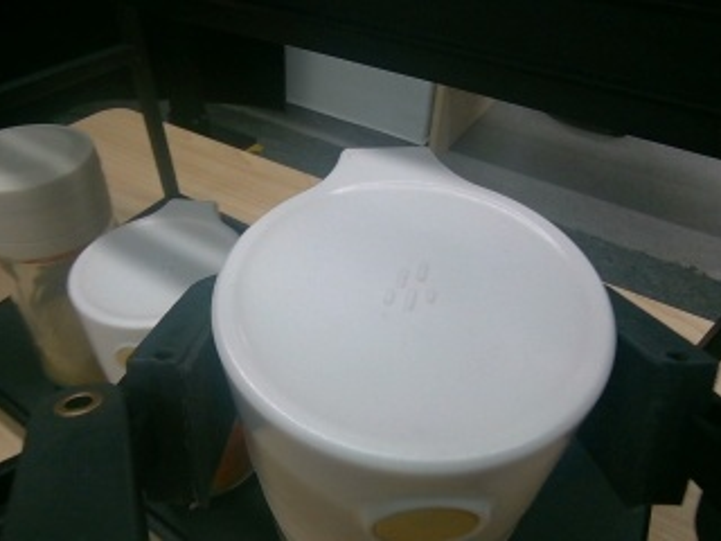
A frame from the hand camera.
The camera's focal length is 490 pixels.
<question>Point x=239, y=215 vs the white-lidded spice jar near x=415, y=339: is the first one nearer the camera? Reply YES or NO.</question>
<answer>NO</answer>
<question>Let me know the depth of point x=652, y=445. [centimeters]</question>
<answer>7.2 cm</answer>
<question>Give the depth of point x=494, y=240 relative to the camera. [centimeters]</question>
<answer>7.8 cm</answer>
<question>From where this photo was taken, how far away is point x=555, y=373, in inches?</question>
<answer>2.5 in</answer>
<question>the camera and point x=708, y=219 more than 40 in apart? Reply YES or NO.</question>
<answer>YES</answer>
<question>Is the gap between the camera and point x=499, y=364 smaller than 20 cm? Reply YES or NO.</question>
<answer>YES</answer>
